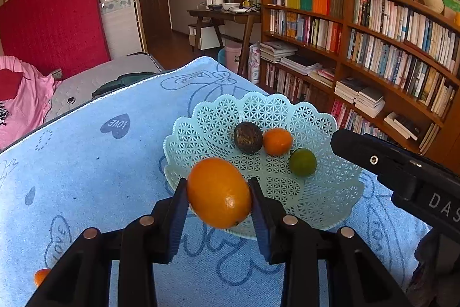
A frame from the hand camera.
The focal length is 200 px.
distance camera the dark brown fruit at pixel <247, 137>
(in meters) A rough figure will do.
0.25 meters
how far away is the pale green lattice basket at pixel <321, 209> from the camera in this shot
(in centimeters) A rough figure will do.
16 centimeters
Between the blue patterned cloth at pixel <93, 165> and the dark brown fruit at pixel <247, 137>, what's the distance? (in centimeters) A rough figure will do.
23 centimeters
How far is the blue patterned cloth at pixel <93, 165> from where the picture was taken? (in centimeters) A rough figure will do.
25 centimeters
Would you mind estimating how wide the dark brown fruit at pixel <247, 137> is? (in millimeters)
38 millimeters
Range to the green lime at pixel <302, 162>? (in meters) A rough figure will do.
0.21 meters
